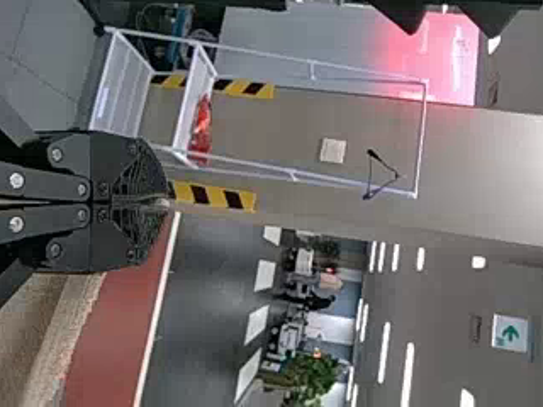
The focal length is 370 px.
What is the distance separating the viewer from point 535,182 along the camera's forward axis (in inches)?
66.78

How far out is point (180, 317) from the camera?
133.25 inches

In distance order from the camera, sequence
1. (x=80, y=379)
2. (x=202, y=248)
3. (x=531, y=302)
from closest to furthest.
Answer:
(x=80, y=379) → (x=531, y=302) → (x=202, y=248)

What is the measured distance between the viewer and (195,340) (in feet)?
12.592

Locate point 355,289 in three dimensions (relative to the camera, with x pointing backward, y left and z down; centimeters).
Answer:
(-1316.6, -304.9, 310.1)

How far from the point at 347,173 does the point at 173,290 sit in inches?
77.05

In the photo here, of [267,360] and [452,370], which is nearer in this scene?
[452,370]

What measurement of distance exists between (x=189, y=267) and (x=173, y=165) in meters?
1.611

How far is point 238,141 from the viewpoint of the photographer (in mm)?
1998

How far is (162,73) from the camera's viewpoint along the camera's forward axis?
83.55 inches

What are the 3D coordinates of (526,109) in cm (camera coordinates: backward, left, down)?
(-298.5, -217.1, -80.2)

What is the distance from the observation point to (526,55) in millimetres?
3132

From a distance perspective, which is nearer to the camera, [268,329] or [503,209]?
[503,209]

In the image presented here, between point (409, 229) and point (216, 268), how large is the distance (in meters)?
2.743

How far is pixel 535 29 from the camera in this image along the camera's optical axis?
3.029 m

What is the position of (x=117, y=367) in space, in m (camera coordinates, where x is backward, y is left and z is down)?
(-2.438, 0.998, 1.069)

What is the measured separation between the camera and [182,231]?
3.128 m

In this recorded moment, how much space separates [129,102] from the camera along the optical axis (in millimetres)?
1971

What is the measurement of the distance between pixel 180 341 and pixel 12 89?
8.714 feet

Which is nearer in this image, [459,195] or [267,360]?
[459,195]

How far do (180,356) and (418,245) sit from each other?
2443mm

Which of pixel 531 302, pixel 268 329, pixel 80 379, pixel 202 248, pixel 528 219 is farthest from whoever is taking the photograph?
pixel 268 329

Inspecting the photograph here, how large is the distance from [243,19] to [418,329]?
5.058 m
